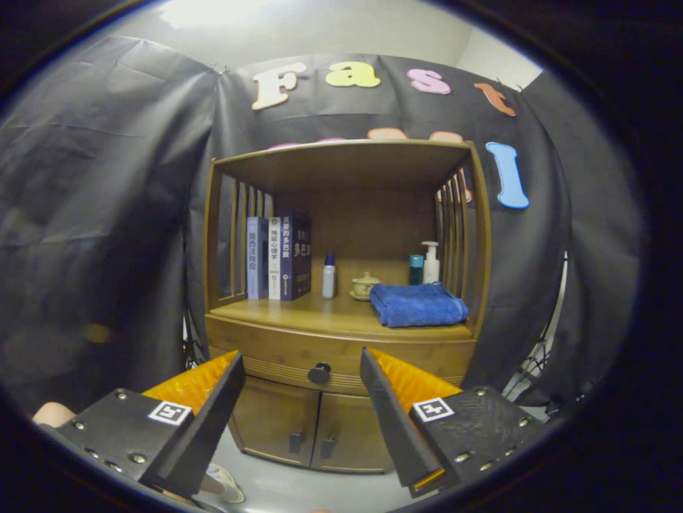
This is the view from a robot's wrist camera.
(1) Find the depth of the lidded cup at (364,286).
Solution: Approx. 615 millimetres
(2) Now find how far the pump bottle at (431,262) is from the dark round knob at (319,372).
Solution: Approx. 439 millimetres
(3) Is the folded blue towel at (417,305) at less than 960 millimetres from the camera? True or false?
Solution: True
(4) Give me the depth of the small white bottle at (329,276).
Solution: Approx. 651 millimetres
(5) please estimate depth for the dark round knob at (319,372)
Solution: Approx. 345 millimetres
